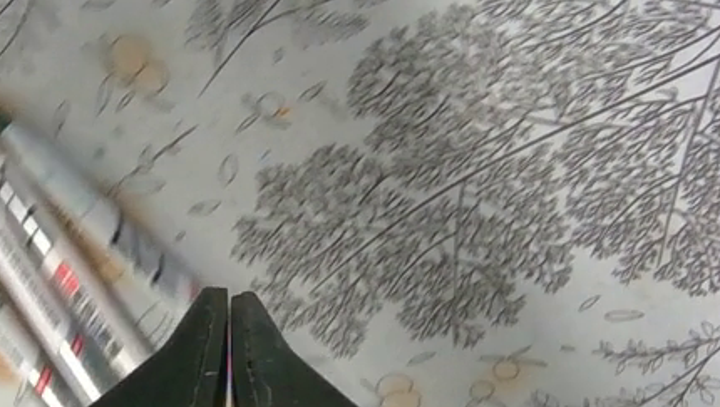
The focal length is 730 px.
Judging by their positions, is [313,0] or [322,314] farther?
[322,314]

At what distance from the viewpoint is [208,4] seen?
0.550ft

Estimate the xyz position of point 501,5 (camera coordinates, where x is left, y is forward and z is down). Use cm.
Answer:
(-3.1, 17.1, -4.4)

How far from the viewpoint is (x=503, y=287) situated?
19.7 cm

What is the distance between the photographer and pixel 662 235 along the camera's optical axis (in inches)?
7.60

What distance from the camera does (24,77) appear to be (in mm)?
172

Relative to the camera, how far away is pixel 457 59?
175 mm

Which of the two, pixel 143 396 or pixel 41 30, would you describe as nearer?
pixel 143 396

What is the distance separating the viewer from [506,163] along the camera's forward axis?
0.185 m

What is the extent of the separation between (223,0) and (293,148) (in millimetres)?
39

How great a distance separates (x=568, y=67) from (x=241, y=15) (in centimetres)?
7.6

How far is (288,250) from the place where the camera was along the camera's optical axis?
0.627ft

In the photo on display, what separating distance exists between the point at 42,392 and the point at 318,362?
8.1 centimetres

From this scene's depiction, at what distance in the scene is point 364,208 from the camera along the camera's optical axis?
188mm

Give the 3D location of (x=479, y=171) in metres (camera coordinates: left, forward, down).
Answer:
(-0.028, 0.185, -0.008)

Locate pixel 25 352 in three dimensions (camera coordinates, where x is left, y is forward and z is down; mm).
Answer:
(94, 191, 42)

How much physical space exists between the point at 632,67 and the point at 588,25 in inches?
0.56

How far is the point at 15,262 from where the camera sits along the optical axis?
182mm

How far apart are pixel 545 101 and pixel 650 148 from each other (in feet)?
0.091

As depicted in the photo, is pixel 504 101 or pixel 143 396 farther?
pixel 504 101

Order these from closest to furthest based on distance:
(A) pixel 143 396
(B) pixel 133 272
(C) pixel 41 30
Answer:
(A) pixel 143 396 → (C) pixel 41 30 → (B) pixel 133 272

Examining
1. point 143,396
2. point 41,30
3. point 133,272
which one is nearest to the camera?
point 143,396

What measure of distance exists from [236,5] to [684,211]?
0.119 metres
